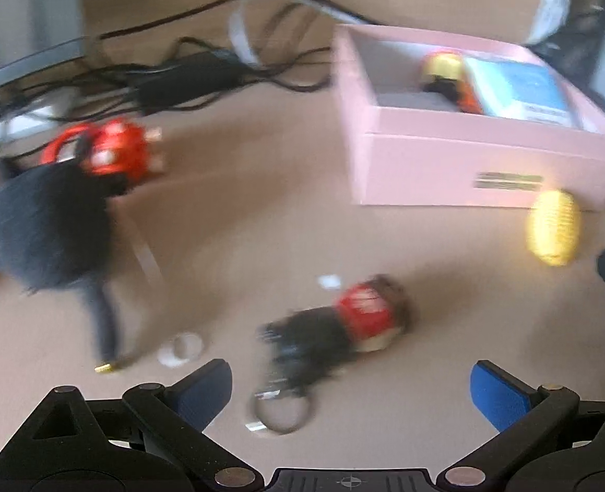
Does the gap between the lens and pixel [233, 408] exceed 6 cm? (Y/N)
Y
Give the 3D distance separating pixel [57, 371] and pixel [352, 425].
approximately 15.1 cm
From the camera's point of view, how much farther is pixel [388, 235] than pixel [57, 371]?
approximately 5.9 cm
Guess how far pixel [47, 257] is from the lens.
approximately 16.8 cm
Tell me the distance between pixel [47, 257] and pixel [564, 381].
approximately 26.8 cm
